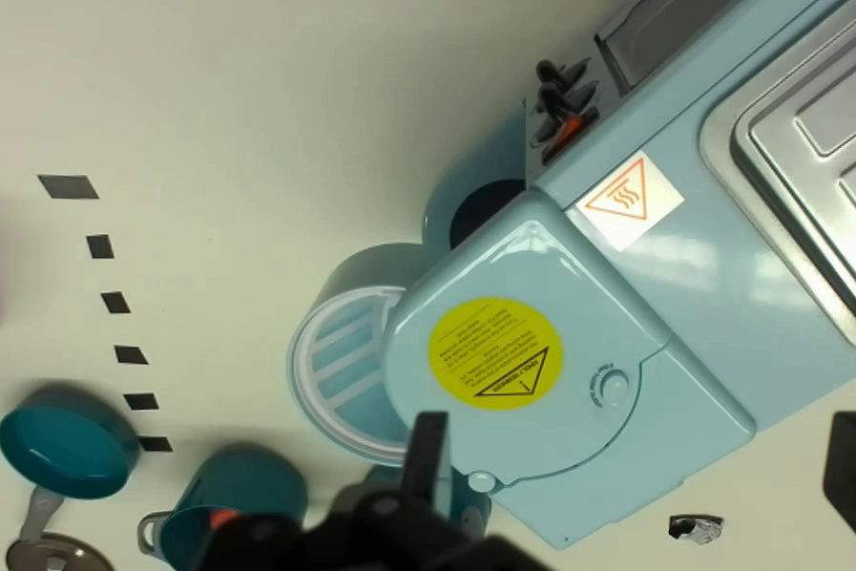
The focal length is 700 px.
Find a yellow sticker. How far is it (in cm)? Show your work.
Position in the image: (493, 345)
Endpoints: (428, 353), (562, 353)
Span in pixels = 562 - 428 = 134 px
Real span ≈ 6.5 cm
Depth = focal length × real span / span in pixels = 700 × 6.5 / 134 = 34.0 cm
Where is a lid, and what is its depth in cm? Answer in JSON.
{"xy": [337, 342], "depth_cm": 38.2}
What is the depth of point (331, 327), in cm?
37.0
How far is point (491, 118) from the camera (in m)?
0.481
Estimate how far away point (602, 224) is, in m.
0.305
